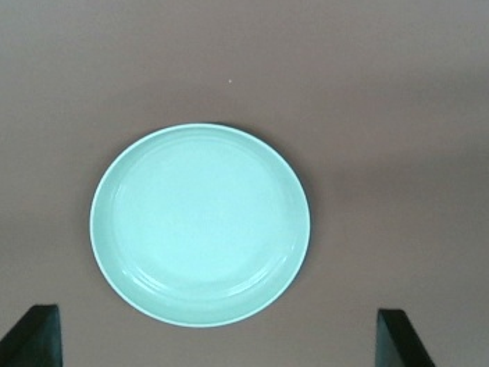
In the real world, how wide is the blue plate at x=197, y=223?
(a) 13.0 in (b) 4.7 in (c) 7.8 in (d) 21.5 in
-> (c) 7.8 in
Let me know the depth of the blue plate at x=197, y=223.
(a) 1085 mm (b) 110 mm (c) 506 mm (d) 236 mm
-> (c) 506 mm
